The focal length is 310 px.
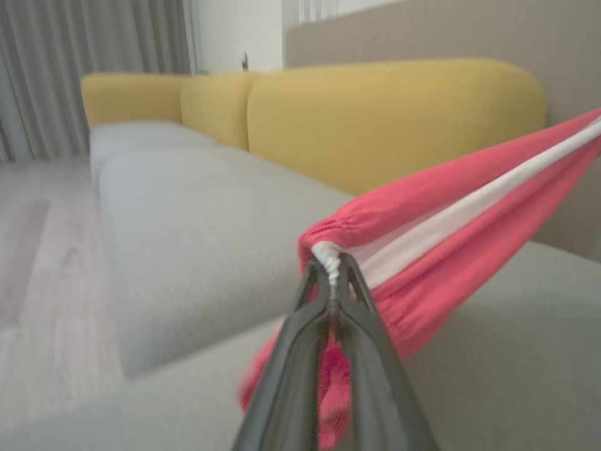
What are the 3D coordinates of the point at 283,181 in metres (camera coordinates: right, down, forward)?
(-0.044, -0.123, 0.872)

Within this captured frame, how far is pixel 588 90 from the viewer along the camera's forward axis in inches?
24.11

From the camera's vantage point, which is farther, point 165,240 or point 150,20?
point 150,20

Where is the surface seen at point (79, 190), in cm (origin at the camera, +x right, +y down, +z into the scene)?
(-134.3, -21.4, 197.3)

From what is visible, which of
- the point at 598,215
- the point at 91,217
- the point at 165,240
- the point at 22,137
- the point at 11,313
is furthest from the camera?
the point at 22,137

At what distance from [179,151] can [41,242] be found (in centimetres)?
72.3

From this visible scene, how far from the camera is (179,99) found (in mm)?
2379

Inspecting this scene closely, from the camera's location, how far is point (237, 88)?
150.3 cm

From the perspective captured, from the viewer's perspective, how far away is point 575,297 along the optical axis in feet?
1.110

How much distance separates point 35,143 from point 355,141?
3120mm

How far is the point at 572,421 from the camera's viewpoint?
19.0cm

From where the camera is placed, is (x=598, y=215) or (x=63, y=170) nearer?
(x=598, y=215)

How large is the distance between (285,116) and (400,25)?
49.7 cm

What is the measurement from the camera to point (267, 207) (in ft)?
2.133

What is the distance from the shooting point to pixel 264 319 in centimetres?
44.9

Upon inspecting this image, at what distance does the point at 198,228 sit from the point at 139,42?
3164mm

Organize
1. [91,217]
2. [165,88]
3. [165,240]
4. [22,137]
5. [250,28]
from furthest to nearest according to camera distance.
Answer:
[22,137]
[165,88]
[250,28]
[91,217]
[165,240]

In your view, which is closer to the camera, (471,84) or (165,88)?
(471,84)

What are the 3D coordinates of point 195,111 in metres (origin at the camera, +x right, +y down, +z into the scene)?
(-0.686, -0.749, 2.105)

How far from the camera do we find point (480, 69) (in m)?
0.576

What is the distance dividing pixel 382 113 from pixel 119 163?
0.870m

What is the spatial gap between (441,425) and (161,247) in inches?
18.58

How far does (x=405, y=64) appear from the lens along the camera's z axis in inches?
29.22
